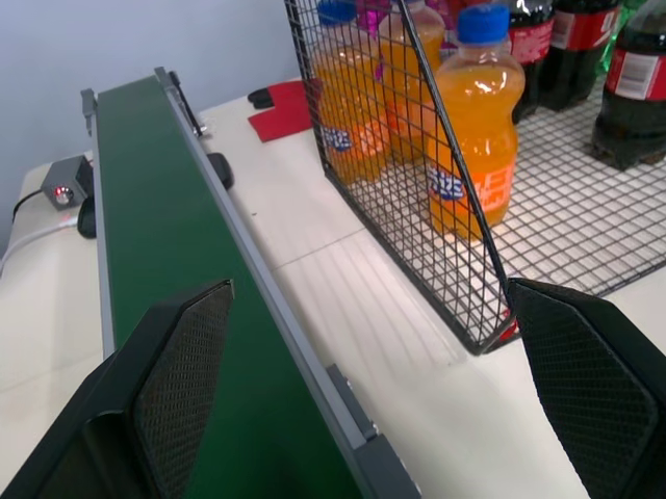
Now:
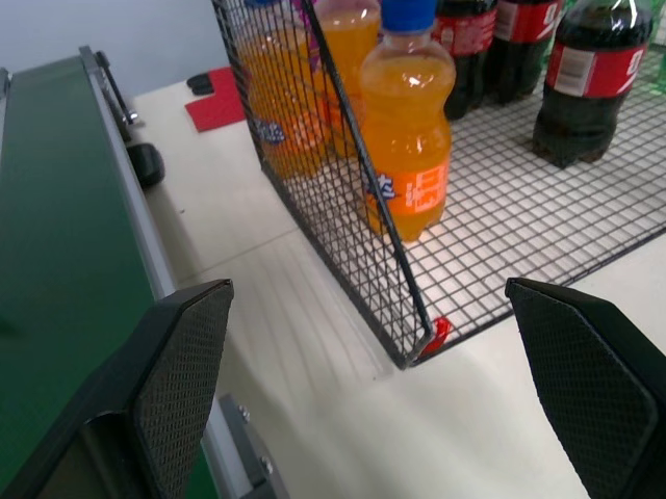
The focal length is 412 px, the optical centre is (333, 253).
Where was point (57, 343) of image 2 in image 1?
hidden
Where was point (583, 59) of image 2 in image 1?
[646, 64]
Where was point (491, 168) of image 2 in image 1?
[550, 172]
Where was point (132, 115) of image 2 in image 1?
[202, 128]
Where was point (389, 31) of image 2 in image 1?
[464, 43]
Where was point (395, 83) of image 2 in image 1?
[468, 90]
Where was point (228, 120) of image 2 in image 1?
[289, 130]
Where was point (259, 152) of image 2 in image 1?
[323, 159]
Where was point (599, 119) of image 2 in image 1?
[662, 120]
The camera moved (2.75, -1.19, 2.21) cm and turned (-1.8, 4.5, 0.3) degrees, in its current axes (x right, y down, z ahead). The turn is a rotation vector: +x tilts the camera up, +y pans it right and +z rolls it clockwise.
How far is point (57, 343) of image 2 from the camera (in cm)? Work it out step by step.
Same point in image 1: hidden, so can't triangulate
Estimated depth ~ 18.4 cm
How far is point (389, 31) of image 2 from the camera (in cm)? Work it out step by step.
Same point in image 1: (464, 43)
Lens distortion: small
With the camera's turn undone = (464, 43) rotated by (1.8, -4.5, -0.3) degrees = (430, 31)
Shift in x = 430 - 389 = 41 px
Pixels from centre = 430 - 333 = 97 px
Depth = (focal length * move right - pixels from centre * move ahead) / shift = (412 * 2.75 - 97 * 2.21) / 41 = (1133 - 214.37) / 41 = 918.63 / 41 = 22.4 cm
